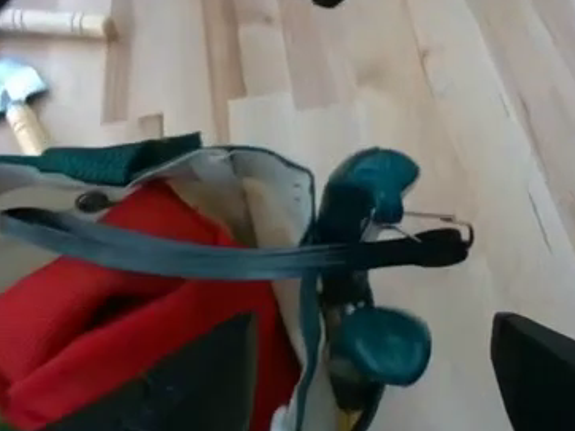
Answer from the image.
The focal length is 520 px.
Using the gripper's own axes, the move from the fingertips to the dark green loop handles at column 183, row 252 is 4.3 centimetres to the left, 1.4 centimetres up and 1.0 centimetres forward.
